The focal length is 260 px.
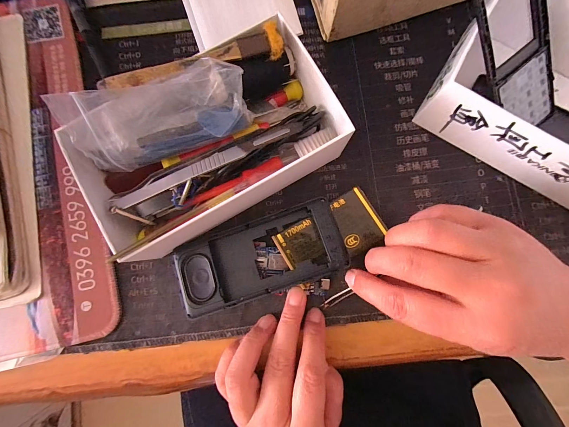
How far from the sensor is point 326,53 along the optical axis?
224mm

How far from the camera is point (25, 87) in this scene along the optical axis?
219mm

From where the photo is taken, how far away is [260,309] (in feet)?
0.67

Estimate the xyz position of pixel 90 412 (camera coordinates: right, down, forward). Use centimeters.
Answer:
(-70.6, 72.5, 93.4)

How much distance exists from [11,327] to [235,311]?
171mm

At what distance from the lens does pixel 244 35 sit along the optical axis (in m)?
0.17

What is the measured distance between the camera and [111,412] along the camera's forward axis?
99.2cm

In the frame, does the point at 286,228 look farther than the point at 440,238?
Yes

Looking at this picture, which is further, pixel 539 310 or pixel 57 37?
pixel 57 37

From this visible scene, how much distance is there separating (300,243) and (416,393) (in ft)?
1.11

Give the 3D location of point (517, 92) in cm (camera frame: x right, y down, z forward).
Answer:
(17.0, -8.9, 18.8)

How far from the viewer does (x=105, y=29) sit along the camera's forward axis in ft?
0.75

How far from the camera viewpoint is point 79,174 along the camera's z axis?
16.4 centimetres

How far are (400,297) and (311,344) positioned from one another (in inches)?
2.74

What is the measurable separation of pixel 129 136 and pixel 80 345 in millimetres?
169

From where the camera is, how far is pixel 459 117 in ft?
0.60

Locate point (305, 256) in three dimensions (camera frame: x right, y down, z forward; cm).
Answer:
(1.6, 3.3, 19.4)

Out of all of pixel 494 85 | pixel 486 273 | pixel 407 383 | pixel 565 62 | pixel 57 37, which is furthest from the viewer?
pixel 407 383

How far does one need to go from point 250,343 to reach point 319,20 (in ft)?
0.88

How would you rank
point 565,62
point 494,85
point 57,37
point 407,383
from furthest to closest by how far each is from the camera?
point 407,383
point 57,37
point 565,62
point 494,85

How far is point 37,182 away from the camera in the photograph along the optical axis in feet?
0.68

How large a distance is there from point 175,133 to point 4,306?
0.19m

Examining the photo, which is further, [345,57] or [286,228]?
[345,57]
